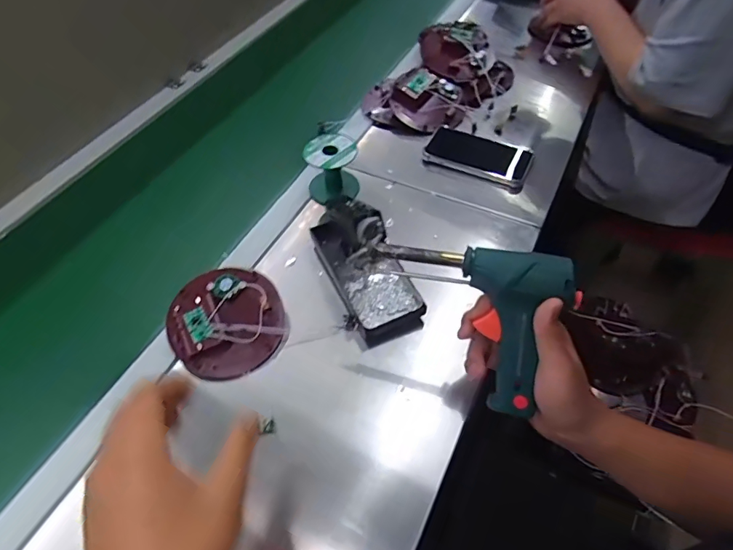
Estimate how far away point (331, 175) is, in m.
0.60
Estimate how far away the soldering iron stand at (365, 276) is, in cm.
51.8
